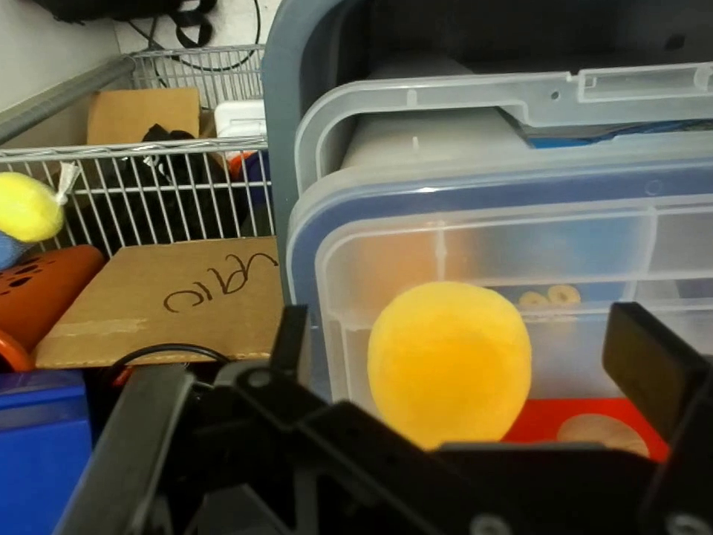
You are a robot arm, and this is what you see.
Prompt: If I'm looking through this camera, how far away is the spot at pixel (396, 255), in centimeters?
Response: Estimated at 23.3 cm.

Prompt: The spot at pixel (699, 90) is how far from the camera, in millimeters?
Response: The spot at pixel (699, 90) sits about 250 mm away.

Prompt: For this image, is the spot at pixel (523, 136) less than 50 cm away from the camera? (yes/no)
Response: yes

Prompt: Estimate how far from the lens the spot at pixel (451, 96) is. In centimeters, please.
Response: Around 25.9 cm.

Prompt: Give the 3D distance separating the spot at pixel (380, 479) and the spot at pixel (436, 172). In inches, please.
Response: Roughly 6.6 in.

